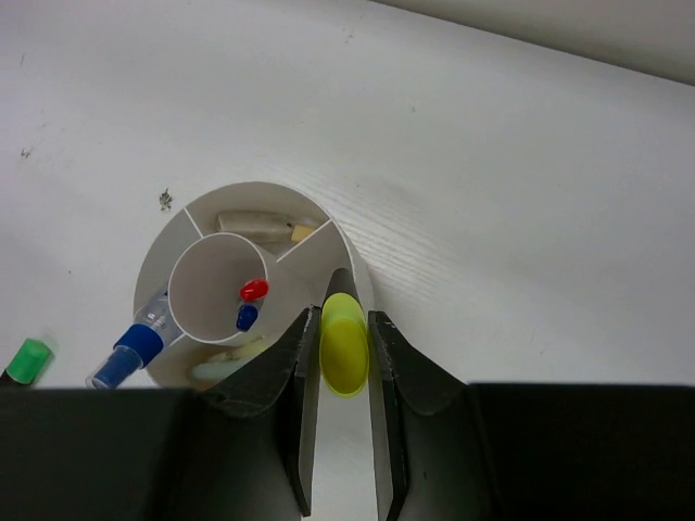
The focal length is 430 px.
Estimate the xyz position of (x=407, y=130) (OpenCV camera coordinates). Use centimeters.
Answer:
(5.4, -10.9, 36.3)

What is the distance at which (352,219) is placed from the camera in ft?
1.167

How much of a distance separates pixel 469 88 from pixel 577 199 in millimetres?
128

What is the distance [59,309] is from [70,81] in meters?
0.261

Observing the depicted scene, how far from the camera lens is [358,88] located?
0.384 meters

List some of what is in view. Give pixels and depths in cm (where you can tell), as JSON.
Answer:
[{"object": "yellow-capped highlighter", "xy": [344, 350], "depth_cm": 12.6}, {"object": "clear tube", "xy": [128, 352]}, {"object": "pens", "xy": [254, 290], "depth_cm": 23.2}, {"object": "beige eraser", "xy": [255, 223], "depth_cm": 31.3}]

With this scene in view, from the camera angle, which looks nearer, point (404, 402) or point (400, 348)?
point (404, 402)

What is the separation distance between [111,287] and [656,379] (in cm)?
44.1

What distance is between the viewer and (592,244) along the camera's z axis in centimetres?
30.7

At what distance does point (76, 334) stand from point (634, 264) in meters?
0.465

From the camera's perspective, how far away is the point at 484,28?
375 mm

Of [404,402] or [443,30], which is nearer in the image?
[404,402]

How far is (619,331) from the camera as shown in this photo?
0.290 meters

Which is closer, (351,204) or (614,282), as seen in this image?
(614,282)

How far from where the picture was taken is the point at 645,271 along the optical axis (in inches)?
11.61

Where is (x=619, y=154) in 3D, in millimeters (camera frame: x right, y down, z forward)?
(207, -78, 318)

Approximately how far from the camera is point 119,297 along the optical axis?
390 mm

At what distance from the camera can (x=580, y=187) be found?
31.9 cm
